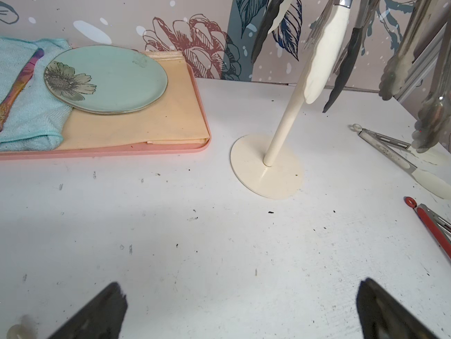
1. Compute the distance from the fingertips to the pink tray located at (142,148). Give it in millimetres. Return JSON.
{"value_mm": 318}
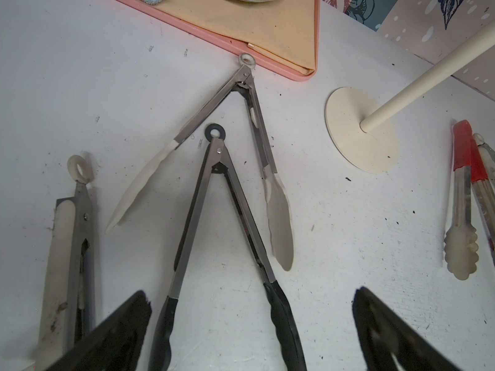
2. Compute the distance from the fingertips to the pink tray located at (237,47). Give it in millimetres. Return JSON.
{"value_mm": 288}
